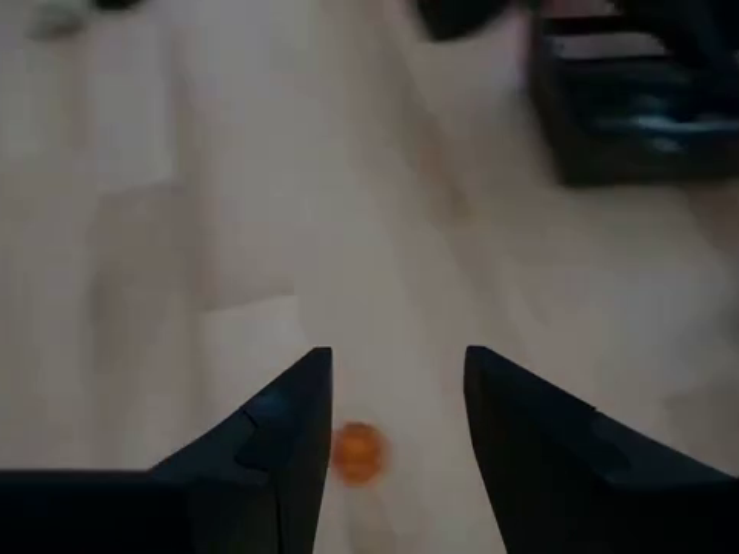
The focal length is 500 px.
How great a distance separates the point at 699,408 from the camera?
21.2 centimetres

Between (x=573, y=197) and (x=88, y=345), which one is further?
(x=573, y=197)

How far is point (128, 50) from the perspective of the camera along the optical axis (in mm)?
298

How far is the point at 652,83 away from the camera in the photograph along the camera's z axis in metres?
0.296

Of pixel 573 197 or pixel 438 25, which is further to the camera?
pixel 573 197

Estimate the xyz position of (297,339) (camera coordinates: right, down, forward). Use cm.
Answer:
(-3.1, 2.7, 21.7)

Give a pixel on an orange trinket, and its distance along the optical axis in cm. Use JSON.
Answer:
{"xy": [357, 451], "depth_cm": 19.6}

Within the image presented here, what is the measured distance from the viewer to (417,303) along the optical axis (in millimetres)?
228

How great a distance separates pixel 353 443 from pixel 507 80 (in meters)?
0.223

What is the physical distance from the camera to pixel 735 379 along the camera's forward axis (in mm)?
218

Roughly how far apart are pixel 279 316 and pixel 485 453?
0.145m

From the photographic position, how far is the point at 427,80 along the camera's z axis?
294mm

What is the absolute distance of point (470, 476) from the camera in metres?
0.195

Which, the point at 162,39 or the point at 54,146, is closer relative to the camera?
the point at 54,146

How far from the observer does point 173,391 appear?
0.204 metres

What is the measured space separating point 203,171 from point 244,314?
8.6cm

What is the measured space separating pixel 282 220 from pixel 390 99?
10.0 centimetres

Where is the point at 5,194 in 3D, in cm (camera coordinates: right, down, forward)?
(-18.6, -4.2, 24.6)
